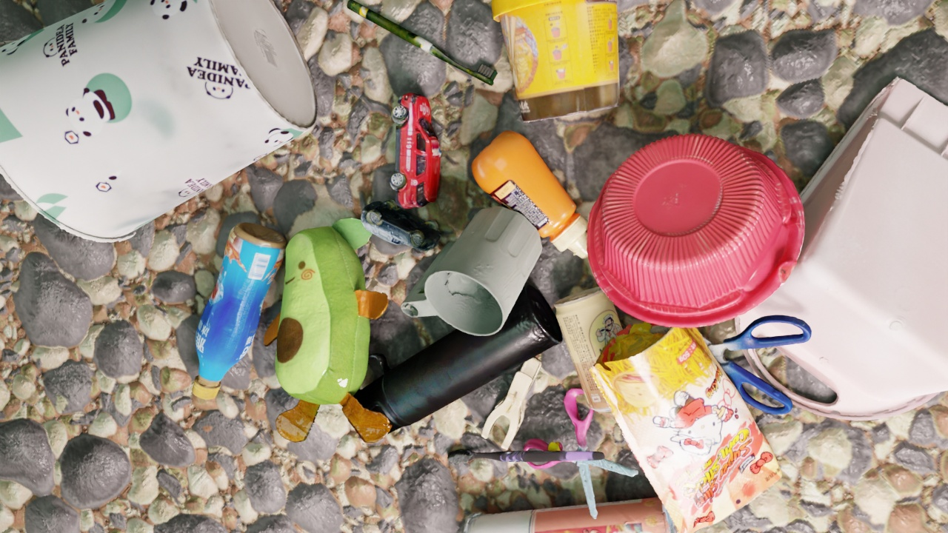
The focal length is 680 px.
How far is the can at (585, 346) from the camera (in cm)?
68.4
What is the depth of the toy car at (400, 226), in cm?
73.7
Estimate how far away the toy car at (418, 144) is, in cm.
71.5
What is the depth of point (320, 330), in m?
0.69
